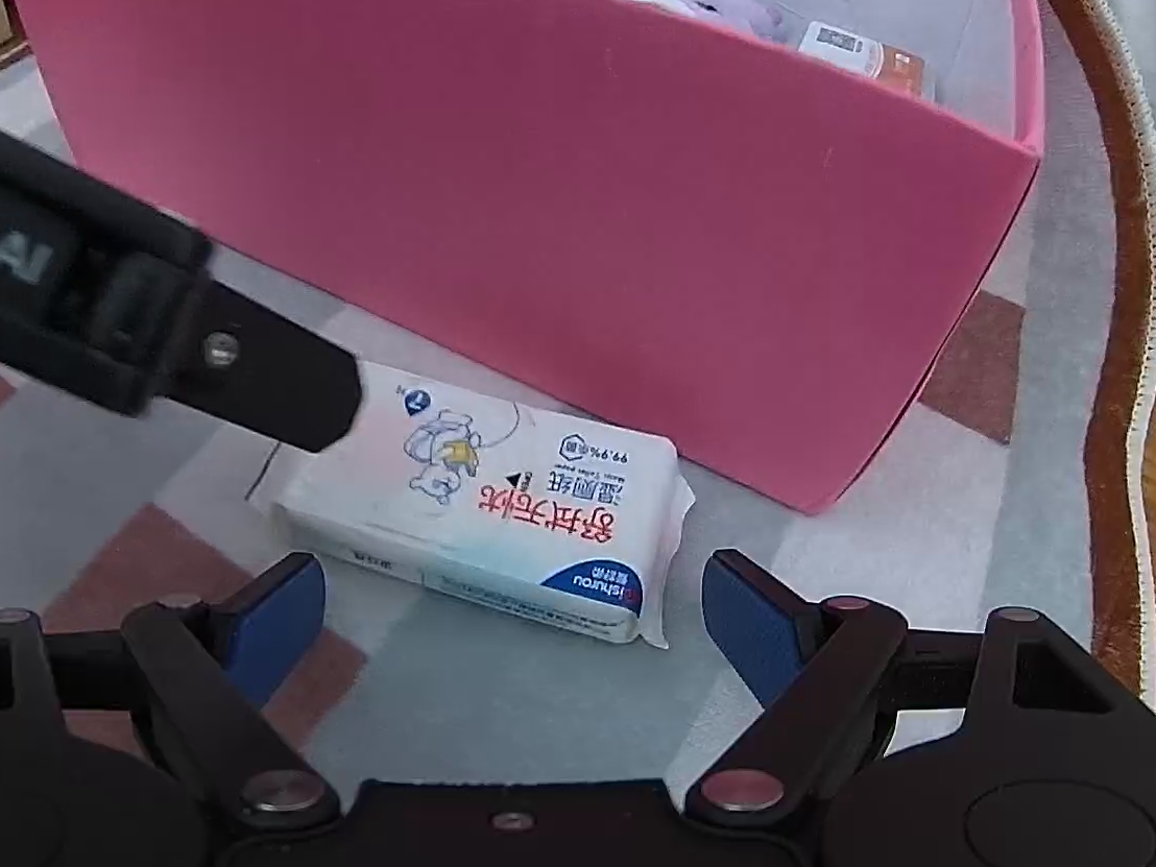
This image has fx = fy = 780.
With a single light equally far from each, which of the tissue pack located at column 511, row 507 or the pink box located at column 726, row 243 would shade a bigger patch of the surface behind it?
The pink box.
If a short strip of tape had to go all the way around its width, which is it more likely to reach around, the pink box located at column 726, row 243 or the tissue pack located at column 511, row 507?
The tissue pack.
